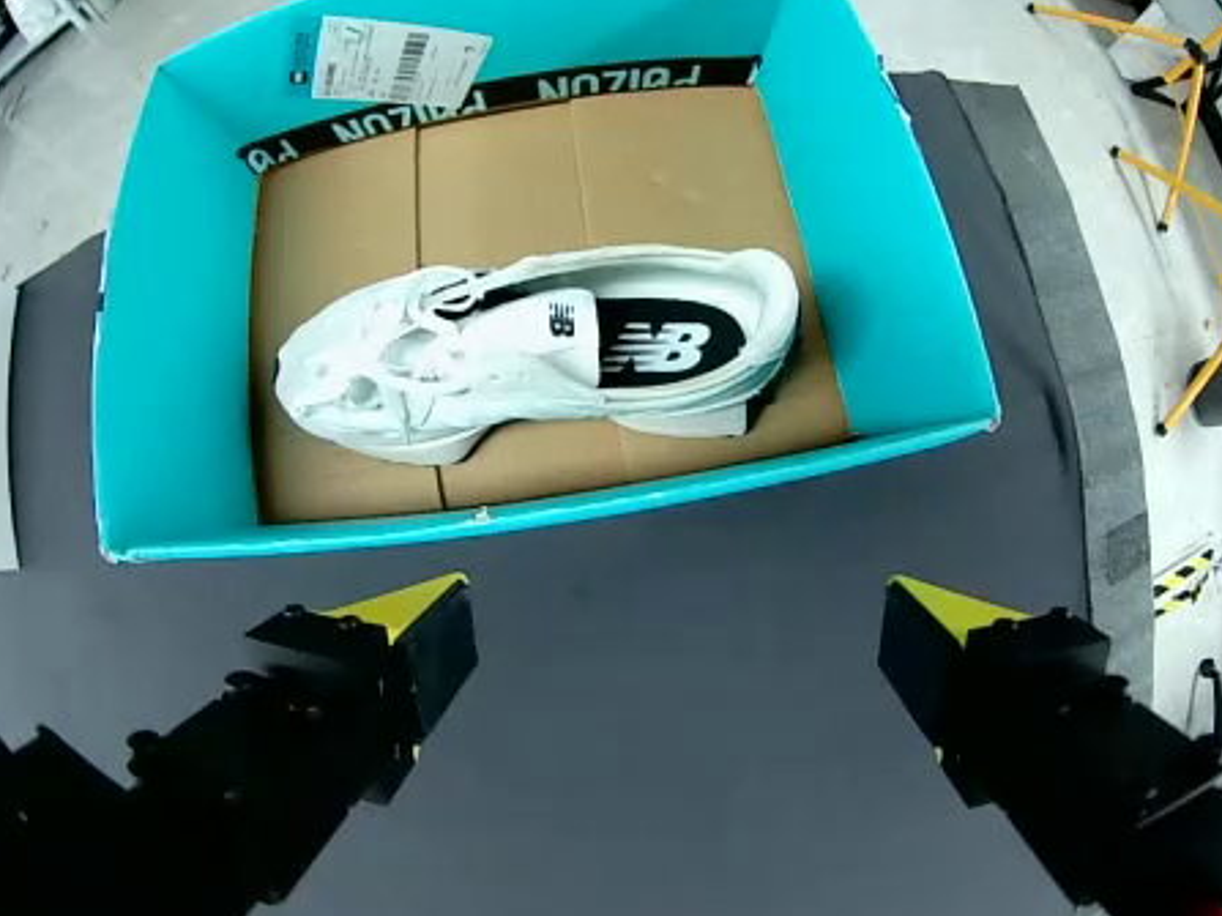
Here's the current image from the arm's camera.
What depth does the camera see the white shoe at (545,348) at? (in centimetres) 25.4 centimetres
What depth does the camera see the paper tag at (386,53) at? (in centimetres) 27.5 centimetres
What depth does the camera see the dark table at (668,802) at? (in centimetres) 29.7 centimetres
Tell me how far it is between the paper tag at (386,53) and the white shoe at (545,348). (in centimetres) 21.9 centimetres
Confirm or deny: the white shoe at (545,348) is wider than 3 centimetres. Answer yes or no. Yes
